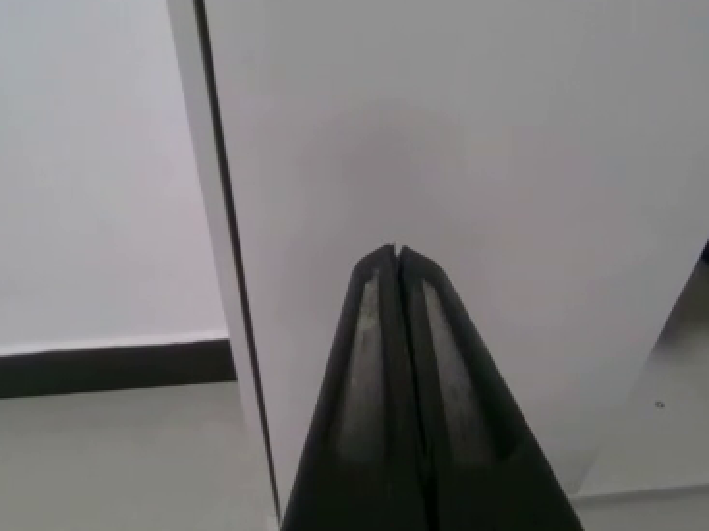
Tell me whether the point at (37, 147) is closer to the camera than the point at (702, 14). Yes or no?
No

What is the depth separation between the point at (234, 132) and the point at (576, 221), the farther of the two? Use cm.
5.9 cm

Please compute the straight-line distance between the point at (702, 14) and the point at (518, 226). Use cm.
10.2 cm

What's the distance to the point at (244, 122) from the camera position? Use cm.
22.3 cm

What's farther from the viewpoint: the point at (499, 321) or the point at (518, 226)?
The point at (499, 321)

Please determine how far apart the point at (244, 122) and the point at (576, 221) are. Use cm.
15.3 cm

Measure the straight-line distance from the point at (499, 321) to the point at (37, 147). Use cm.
40.5 cm

